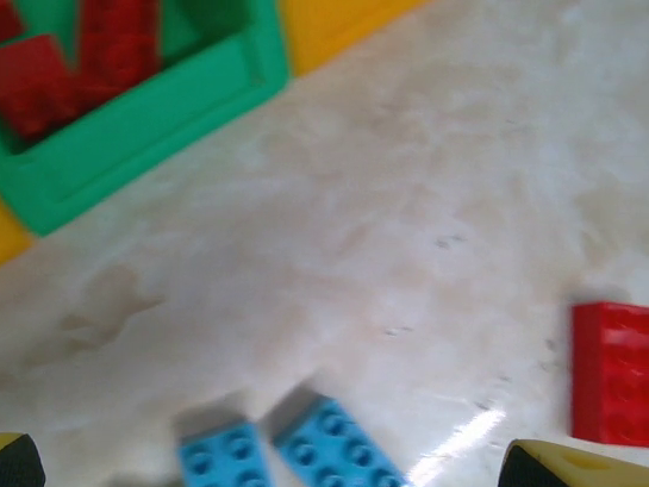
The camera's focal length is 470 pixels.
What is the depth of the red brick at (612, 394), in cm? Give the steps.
True size ~ 6.3 cm
Opposite edges: (612, 303), (612, 444)
Apparent size = 444 - 303 = 141 px
Distance = focal length * true size / apparent size = 470 * 6.3 / 141 = 21.0 cm
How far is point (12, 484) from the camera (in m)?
0.085
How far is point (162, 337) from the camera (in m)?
0.202
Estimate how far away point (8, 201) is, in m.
0.158
